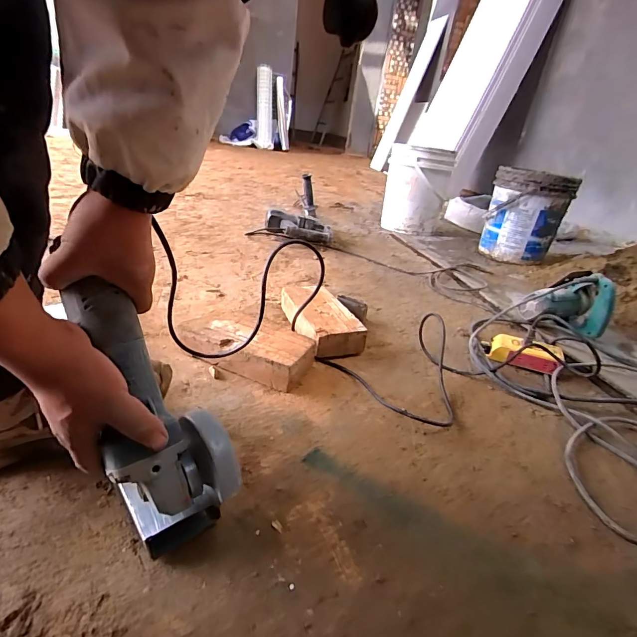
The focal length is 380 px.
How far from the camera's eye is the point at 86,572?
369mm

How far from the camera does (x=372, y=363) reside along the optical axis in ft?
2.62

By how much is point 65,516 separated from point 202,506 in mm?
151

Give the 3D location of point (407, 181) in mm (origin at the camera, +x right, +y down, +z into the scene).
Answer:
(407, -629, 1736)

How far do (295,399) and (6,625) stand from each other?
16.27 inches

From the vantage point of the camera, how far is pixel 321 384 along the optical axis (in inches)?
27.41

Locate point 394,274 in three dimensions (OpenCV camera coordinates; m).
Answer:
(0.267, -0.153, 1.330)

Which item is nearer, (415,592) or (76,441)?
(76,441)

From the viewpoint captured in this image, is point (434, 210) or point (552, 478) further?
point (434, 210)

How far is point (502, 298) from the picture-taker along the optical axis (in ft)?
4.12

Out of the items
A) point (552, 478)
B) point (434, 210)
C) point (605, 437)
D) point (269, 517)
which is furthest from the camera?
point (434, 210)

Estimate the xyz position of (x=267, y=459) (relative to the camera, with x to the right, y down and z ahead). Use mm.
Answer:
(-70, 196, 528)

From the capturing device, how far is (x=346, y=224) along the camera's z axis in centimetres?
212.9

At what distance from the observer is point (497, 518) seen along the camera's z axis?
1.666 feet

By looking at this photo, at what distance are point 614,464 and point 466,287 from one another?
70.2 centimetres

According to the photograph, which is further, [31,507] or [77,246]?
[31,507]

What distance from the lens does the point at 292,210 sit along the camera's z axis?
83.03 inches

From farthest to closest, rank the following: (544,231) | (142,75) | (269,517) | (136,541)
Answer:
(544,231)
(269,517)
(136,541)
(142,75)

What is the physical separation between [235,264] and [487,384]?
30.90 inches

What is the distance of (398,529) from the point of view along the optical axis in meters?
0.48

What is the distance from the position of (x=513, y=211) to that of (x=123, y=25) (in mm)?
1620

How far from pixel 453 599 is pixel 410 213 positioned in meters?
1.61

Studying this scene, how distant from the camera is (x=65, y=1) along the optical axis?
0.26 meters
